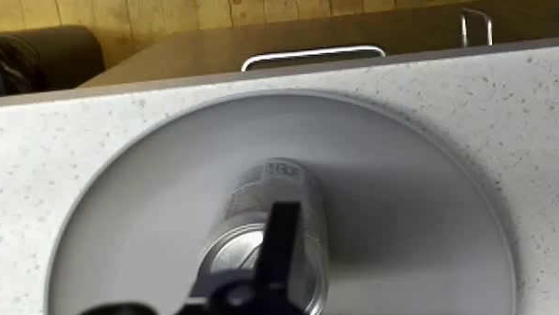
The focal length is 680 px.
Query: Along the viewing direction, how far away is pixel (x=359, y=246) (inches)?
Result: 15.4 inches
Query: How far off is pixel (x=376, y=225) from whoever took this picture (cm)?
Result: 38.6 centimeters
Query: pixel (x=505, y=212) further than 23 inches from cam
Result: No
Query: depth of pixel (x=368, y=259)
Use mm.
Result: 392 millimeters
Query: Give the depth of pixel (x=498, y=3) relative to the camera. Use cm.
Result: 113.5 centimeters
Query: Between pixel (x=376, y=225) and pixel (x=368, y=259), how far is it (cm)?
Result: 2.2 centimeters
